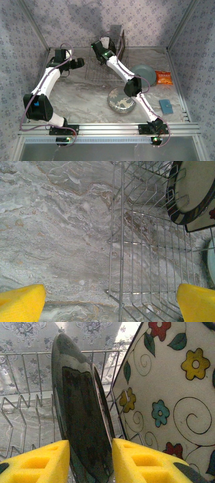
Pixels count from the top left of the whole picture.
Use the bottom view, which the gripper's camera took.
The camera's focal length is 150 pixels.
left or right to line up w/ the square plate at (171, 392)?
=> right
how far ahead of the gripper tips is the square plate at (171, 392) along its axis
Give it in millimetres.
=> roughly 101 mm
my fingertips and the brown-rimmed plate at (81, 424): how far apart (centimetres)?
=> roughly 2.5 cm
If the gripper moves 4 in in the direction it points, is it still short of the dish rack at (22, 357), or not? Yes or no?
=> yes
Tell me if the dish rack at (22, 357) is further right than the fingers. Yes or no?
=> no
